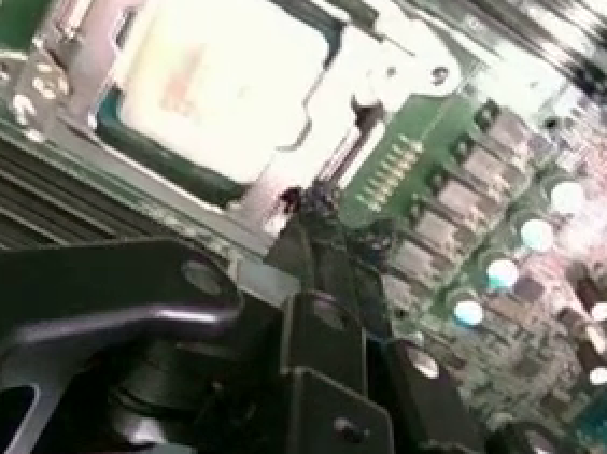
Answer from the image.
Measured from the camera, the farther of point (x=295, y=89) and point (x=115, y=246) is point (x=295, y=89).
Between point (x=306, y=237) and point (x=453, y=334), the one closer to the camera is point (x=306, y=237).
A straight line from point (x=453, y=422) to point (x=306, y=237) would be 0.051 m long.
The range from the camera to point (x=283, y=54) is 0.205 m.
The camera depth at point (x=373, y=117) is 0.218 m.
The range from the camera to point (x=453, y=422) is 0.112 m.
